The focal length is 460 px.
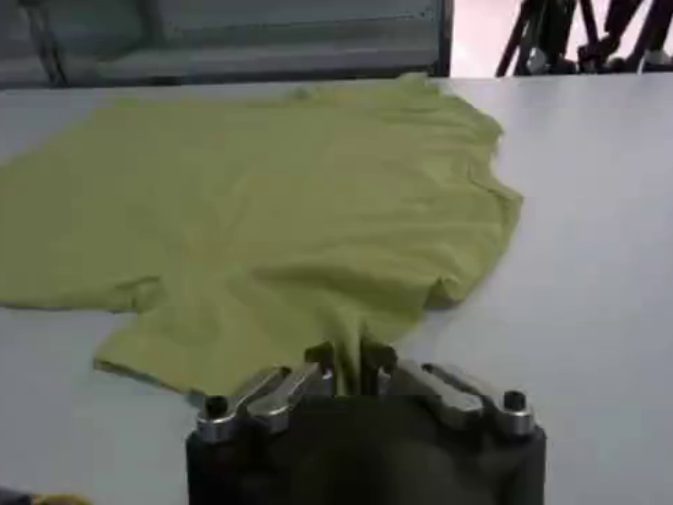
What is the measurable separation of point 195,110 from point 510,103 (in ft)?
1.277

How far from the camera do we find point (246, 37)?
52.63 inches

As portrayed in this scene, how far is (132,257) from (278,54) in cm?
95.7

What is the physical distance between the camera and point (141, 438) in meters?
0.200

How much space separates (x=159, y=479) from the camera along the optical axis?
18.3 cm

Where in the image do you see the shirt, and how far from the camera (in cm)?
(251, 206), 36.9 cm

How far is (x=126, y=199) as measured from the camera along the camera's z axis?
15.61 inches

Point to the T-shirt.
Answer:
[346,360]

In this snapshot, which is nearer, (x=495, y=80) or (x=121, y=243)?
(x=121, y=243)

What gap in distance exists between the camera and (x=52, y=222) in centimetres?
37.4

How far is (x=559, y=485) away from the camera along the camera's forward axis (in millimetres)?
168

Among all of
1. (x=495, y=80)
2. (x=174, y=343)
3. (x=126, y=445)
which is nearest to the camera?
(x=126, y=445)

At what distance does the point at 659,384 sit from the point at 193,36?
5.081 feet

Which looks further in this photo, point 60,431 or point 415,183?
point 415,183

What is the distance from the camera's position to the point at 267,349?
23.6 cm

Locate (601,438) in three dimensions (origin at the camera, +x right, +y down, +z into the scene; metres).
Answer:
(0.108, 0.076, 0.182)

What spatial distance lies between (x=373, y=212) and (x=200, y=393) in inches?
7.18

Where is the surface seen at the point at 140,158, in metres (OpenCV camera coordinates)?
(-0.204, -0.097, 0.473)

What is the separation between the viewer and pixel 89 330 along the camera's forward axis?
0.263 meters
